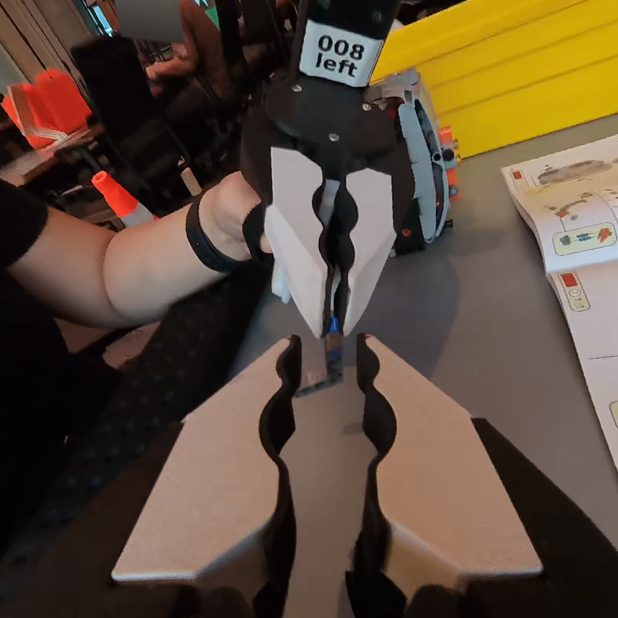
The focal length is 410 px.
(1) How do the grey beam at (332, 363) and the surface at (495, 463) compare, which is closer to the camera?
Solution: The surface at (495, 463) is closest.
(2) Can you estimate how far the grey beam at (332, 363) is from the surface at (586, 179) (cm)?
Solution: It comes to 25.8 centimeters.
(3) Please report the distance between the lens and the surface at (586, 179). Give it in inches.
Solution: Looks like 13.1 inches.
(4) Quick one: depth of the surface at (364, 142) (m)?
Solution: About 0.231 meters.
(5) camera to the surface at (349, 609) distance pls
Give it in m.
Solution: Somewhere near 0.158 meters.
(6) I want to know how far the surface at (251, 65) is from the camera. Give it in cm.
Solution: Depth: 361.2 centimeters.
